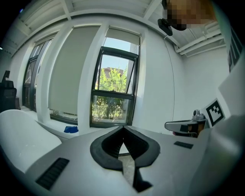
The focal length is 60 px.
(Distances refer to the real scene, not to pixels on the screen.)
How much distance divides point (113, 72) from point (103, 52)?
0.454 metres

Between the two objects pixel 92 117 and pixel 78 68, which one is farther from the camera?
pixel 92 117

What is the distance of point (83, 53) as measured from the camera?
71.8 centimetres

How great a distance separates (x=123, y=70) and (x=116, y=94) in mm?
534

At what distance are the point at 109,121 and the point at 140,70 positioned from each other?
1.126 meters

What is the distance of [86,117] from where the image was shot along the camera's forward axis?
72.2 cm

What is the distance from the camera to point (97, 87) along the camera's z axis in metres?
1.014

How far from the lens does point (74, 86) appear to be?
733 mm

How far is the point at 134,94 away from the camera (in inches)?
40.99

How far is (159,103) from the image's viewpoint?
0.880 metres

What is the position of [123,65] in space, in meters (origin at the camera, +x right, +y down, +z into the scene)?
(0.006, -0.672, 1.101)

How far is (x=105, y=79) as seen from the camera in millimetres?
1044

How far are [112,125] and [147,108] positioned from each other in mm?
722

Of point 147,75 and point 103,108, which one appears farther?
point 103,108

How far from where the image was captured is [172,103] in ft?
3.190

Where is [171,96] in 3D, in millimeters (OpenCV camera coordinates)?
(974, -39, 955)

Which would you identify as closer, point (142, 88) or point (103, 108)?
point (142, 88)
